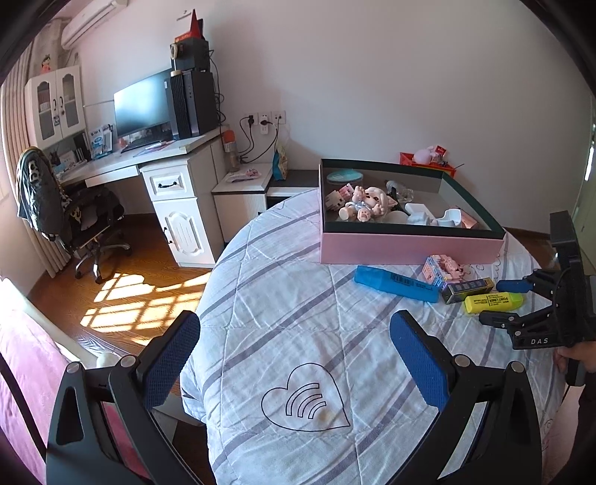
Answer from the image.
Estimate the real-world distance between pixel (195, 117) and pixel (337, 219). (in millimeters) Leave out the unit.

1059

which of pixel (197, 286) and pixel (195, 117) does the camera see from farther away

pixel (197, 286)

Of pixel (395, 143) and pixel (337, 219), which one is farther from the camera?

pixel (395, 143)

